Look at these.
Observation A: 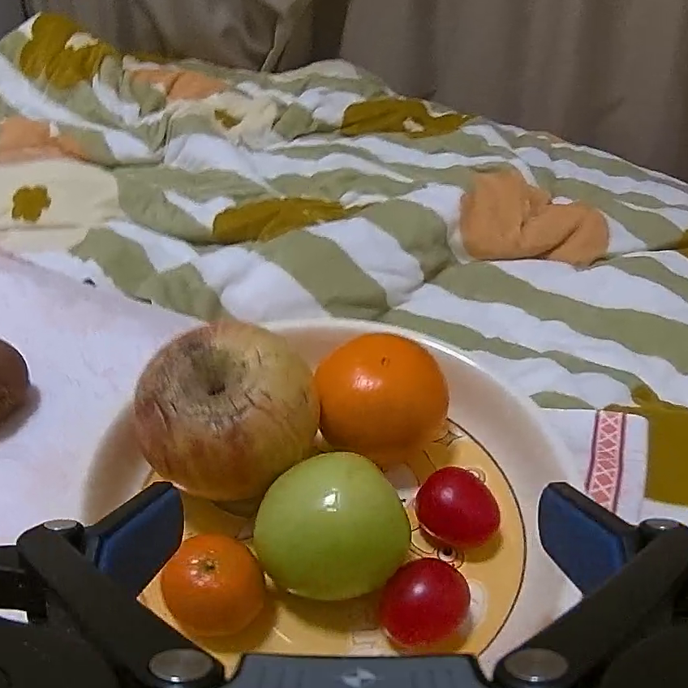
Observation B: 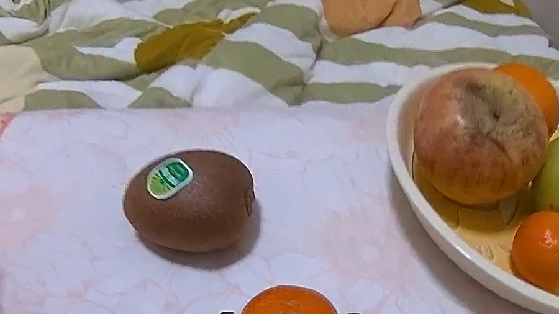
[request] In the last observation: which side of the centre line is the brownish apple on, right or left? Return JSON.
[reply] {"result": "right"}
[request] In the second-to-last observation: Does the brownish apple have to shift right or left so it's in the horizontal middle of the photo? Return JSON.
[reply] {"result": "right"}
